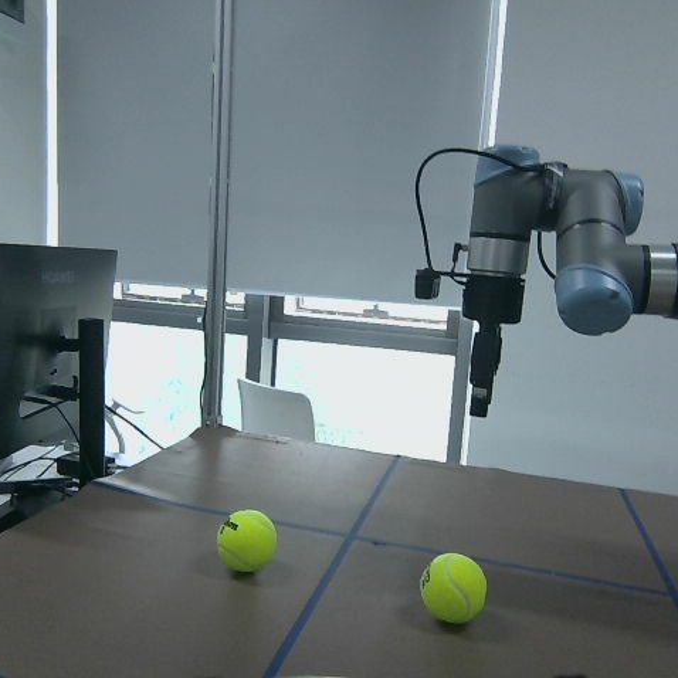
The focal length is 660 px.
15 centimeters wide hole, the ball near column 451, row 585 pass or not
Yes
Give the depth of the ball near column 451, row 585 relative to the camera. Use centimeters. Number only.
65.6
